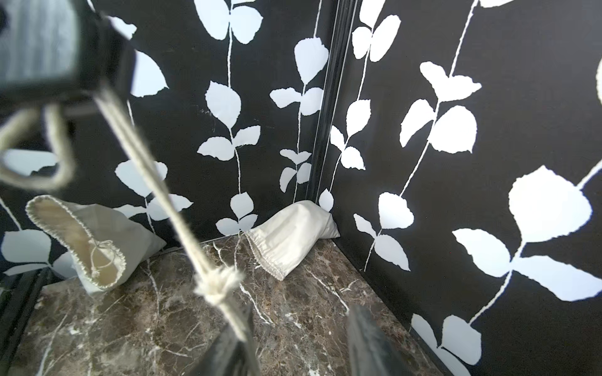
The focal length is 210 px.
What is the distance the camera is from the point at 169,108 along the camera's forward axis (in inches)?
18.36

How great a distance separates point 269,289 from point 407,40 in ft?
1.970

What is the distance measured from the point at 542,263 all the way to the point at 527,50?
0.285 metres

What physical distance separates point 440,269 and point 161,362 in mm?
571

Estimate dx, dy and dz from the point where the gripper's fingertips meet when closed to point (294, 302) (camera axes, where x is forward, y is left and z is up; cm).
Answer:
(41.6, 1.0, -19.6)

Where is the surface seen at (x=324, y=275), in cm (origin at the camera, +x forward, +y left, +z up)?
(58.5, -7.4, -21.3)

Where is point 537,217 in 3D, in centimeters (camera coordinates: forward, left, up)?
(30.9, -35.2, -3.3)

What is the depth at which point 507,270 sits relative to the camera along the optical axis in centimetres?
34.9

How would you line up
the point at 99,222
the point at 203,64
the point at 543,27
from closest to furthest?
the point at 543,27 < the point at 99,222 < the point at 203,64

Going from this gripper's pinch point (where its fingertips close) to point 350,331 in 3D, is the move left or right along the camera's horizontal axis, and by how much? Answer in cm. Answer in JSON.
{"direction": "right", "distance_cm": 2.1}

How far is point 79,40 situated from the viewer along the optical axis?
0.044 metres

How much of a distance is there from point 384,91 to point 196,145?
471 millimetres

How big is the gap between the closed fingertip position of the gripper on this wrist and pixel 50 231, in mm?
408

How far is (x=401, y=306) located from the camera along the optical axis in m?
0.544

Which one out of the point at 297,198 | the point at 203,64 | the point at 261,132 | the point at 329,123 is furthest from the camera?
the point at 297,198

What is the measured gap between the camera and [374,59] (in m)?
0.495

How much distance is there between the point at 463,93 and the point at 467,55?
0.055 m

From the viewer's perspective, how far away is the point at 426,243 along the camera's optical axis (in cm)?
46.1

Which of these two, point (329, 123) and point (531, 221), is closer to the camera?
point (531, 221)

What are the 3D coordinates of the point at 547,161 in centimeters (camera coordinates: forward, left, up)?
(29.2, -34.6, 4.2)

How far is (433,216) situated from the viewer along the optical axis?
43.8 cm

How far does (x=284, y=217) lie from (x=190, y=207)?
27.3 cm

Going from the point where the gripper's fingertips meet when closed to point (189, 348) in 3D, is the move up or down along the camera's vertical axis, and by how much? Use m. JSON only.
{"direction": "down", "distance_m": 0.230}

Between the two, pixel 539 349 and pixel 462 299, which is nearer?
pixel 539 349

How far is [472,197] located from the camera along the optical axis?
374 millimetres

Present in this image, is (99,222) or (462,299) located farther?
(462,299)

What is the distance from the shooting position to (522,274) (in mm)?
333
